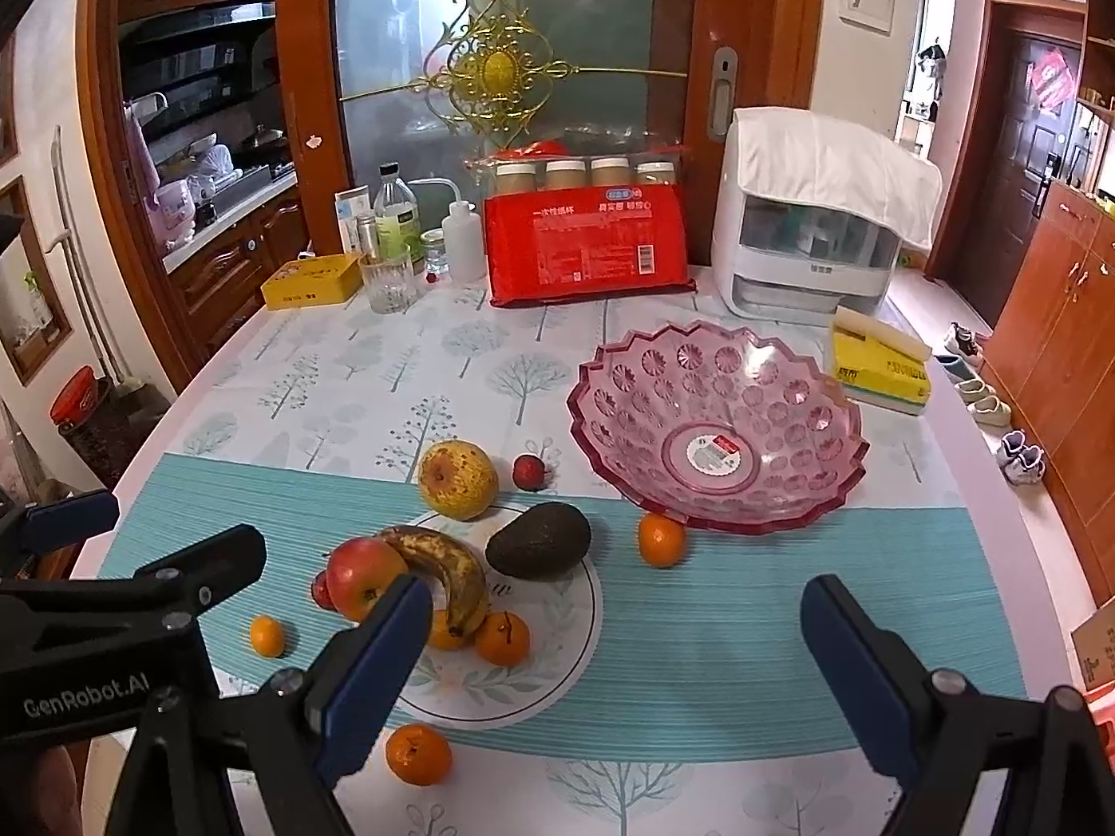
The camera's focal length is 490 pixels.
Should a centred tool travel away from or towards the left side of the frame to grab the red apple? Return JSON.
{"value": "towards"}

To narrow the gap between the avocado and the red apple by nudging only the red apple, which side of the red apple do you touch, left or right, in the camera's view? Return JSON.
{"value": "left"}

